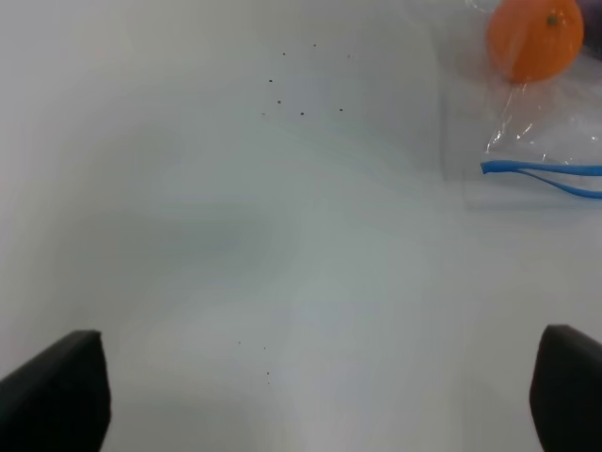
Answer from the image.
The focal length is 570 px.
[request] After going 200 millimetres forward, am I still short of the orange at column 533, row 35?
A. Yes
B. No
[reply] A
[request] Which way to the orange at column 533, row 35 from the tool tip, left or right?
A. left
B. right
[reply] B
